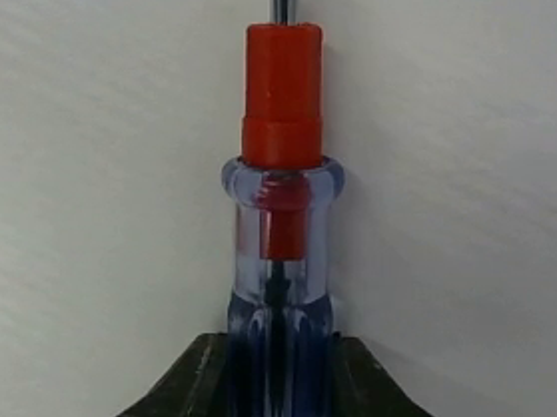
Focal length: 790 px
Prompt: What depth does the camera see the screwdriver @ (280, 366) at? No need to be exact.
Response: 13 cm.

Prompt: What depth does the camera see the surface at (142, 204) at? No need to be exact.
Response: 14 cm.

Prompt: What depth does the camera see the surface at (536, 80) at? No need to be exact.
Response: 14 cm.

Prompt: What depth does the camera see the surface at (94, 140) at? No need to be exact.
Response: 14 cm.

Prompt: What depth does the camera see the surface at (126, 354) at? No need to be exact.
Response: 15 cm.

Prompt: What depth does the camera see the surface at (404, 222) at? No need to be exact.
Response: 14 cm.

